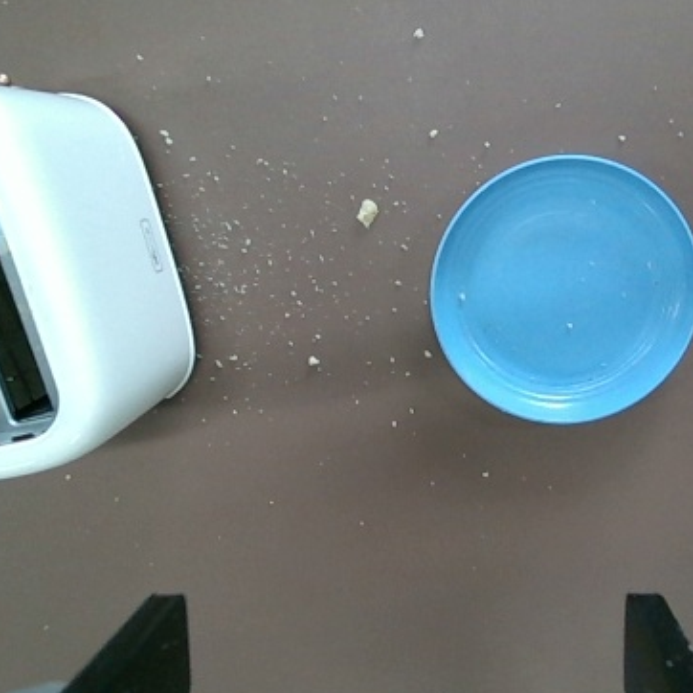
> Horizontal alignment with the blue plate at <567, 265> requires moving which way, left or right?
Right, no doubt.
> If you want to line up with the toaster at <22, 196>, is it a left or a right move?
Left!
> Which way, up or down in the wrist camera picture, should the jaws move so they point straight at the toaster at <22, 196>?
In the picture, up.
> Still short of the toaster at <22, 196> after the jaws advance 32 cm straight ahead? Yes or no?
no
